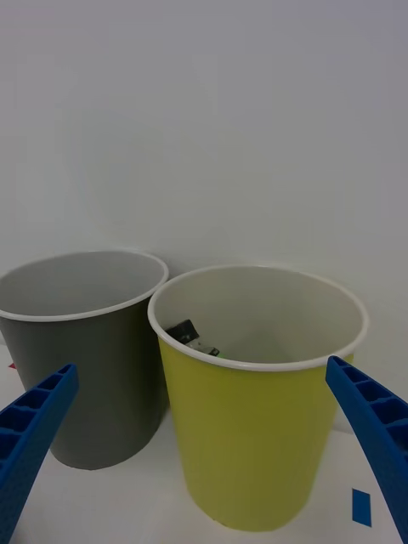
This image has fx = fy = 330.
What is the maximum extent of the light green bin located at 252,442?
0.282 m
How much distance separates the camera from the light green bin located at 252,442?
0.281 m
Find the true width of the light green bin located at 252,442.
0.170 m
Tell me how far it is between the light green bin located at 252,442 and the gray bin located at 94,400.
0.178 m
